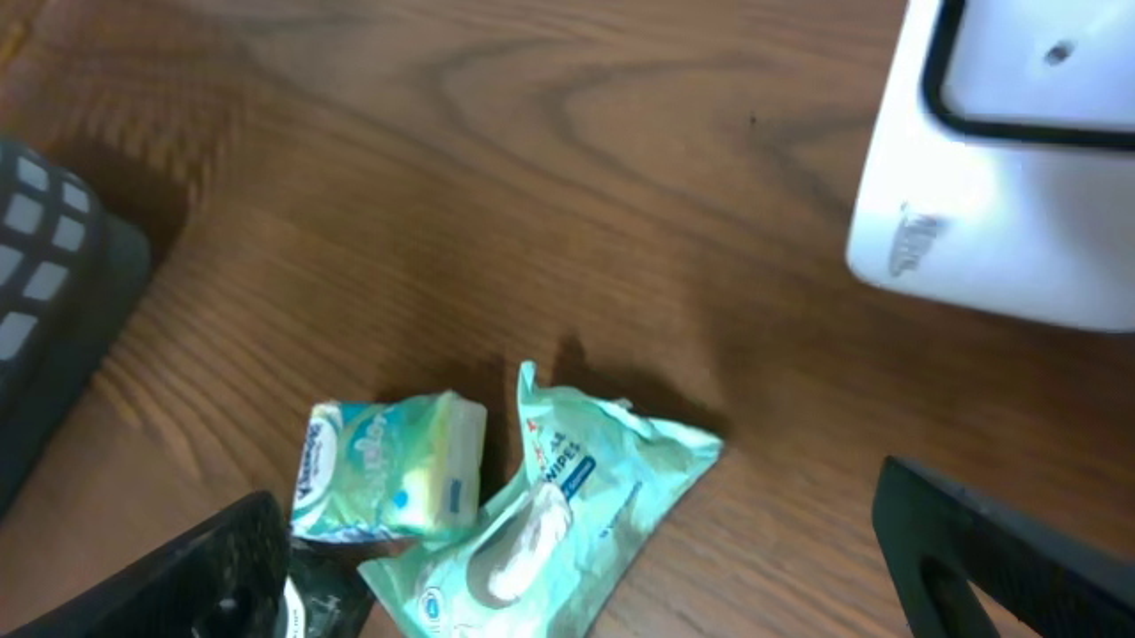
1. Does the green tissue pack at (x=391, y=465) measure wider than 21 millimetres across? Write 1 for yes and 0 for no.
1
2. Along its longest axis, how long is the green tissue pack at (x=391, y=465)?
At its longest, the green tissue pack at (x=391, y=465) measures roughly 73 millimetres.
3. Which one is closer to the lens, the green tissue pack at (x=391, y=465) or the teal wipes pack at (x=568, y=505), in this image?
Of the teal wipes pack at (x=568, y=505) and the green tissue pack at (x=391, y=465), the one nearer the lens is the teal wipes pack.
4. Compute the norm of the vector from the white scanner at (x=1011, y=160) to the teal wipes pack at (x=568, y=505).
The direct distance between the white scanner and the teal wipes pack at (x=568, y=505) works out to 155 millimetres.
